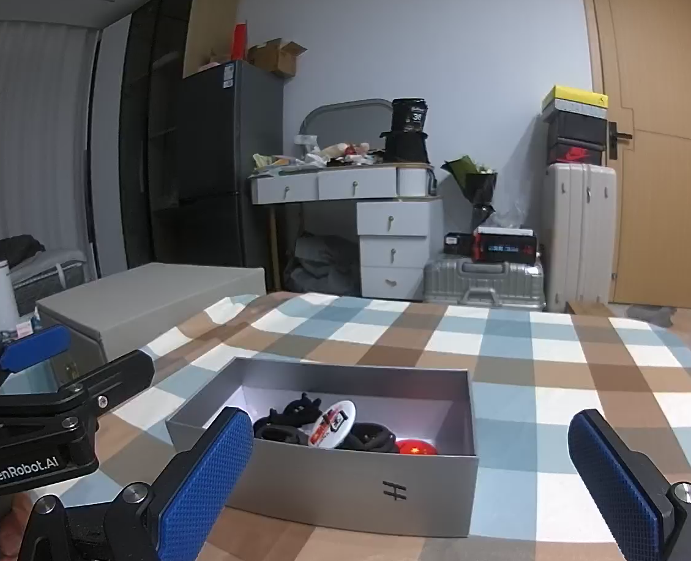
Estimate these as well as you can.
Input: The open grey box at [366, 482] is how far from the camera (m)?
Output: 0.17 meters
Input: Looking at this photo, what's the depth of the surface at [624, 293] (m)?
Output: 1.70 meters
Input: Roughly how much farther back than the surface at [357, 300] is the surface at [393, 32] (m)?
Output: 1.25 meters
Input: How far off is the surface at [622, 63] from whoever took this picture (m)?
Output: 1.40 meters
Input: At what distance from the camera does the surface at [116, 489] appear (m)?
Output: 0.21 meters
